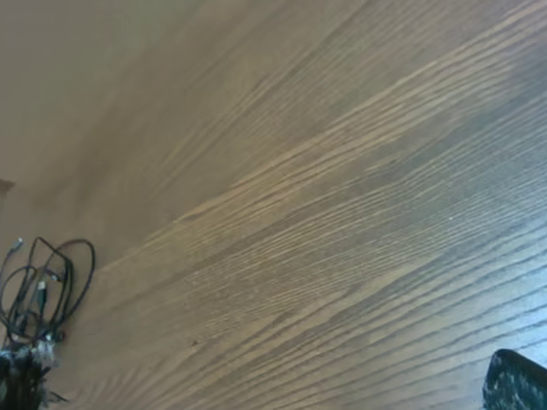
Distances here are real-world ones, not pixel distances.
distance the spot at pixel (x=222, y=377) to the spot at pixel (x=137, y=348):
15.5 centimeters
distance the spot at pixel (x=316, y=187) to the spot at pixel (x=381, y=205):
7.5 centimeters
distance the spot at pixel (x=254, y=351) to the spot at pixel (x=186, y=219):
20.2 centimeters
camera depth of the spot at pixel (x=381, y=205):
37.4 centimeters
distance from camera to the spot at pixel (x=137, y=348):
53.5 centimeters
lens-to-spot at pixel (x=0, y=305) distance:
88.6 centimeters
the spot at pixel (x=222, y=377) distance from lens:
43.1 centimeters
